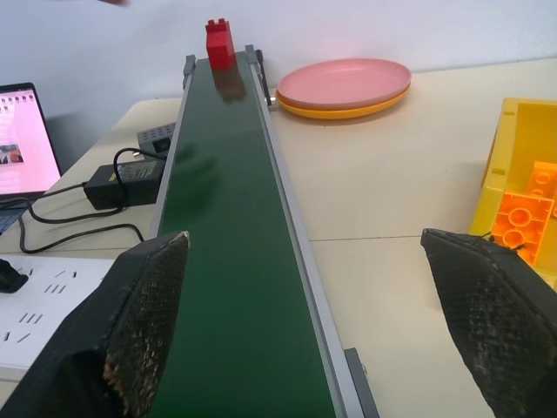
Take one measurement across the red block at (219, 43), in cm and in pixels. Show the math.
Actual size ≈ 4.0 cm
Edge pixels: (206, 46), (232, 41)
Apparent size = √((232 − 206)² + (46 − 41)²) = 26 px
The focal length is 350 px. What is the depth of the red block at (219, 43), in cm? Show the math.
Depth = focal length × actual size / apparent size = 350 × 4.0 / 26 = 53.8 cm
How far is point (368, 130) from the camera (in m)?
0.446
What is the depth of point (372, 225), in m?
0.299
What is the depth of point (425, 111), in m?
0.466
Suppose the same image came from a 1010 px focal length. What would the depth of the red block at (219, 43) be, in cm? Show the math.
Depth = focal length × actual size / apparent size = 1010 × 4.0 / 26 = 155.4 cm
